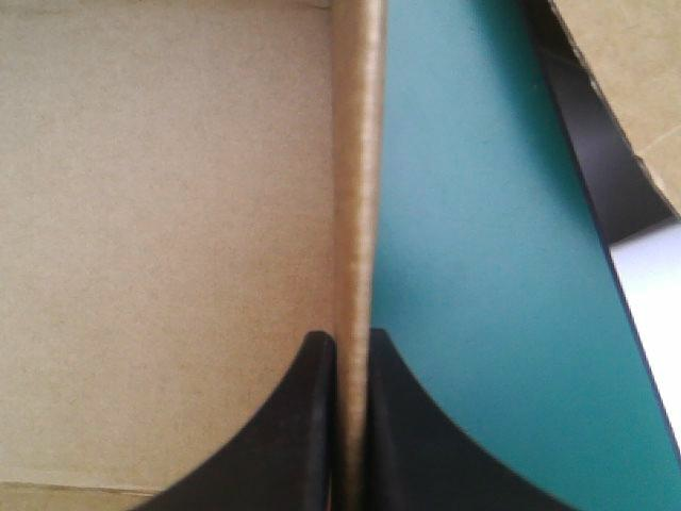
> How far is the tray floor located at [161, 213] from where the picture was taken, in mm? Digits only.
182
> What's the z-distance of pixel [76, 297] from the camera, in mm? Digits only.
184
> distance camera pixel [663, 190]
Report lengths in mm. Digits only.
183
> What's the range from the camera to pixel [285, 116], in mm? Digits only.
180
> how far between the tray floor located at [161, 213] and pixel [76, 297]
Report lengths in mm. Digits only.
42
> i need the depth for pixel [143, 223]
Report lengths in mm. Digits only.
182
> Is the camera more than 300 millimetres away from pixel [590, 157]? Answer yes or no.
No.
